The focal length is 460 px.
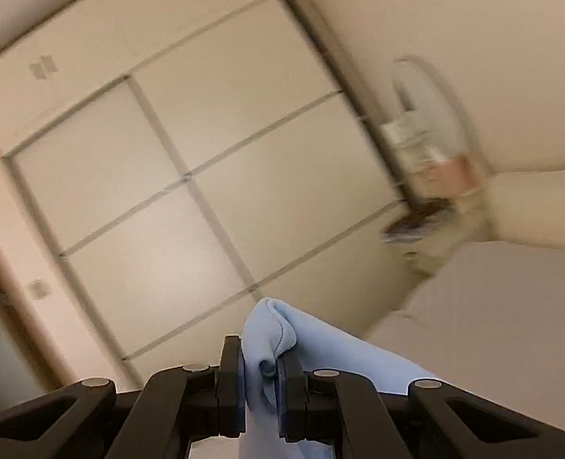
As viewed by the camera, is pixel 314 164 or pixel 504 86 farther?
pixel 314 164

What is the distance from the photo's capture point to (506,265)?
1058 millimetres

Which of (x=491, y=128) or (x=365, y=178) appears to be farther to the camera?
(x=365, y=178)

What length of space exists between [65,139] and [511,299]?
5.935ft

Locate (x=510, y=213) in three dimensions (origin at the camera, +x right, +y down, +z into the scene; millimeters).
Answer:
(618, -47, 1146)

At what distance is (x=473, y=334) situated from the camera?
2.949ft

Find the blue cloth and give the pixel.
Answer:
(270, 339)

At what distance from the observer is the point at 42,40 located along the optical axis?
177.5 cm

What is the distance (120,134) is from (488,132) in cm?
143.0

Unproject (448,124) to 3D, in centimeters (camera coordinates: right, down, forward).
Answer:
(55.4, -35.3, 145.0)

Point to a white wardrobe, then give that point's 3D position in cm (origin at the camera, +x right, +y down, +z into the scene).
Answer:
(189, 177), at (-38.4, -21.5, 187.7)

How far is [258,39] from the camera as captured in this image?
5.981ft

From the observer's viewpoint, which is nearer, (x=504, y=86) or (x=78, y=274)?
(x=504, y=86)

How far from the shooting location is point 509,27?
96.5 centimetres

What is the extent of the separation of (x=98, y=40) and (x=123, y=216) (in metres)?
0.788

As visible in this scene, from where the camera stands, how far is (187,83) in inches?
72.07

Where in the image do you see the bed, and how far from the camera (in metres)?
(543, 321), 0.767 metres

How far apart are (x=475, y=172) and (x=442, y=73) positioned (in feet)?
1.109

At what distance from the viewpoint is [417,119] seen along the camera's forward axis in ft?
5.304

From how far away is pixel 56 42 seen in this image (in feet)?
5.837
